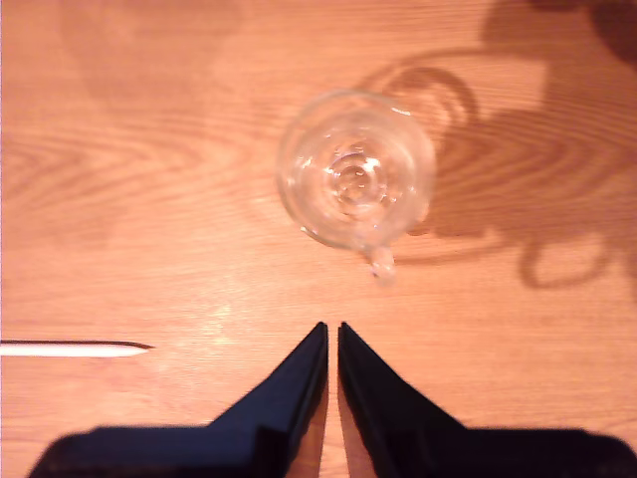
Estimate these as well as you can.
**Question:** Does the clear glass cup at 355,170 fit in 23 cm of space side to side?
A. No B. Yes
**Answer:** B

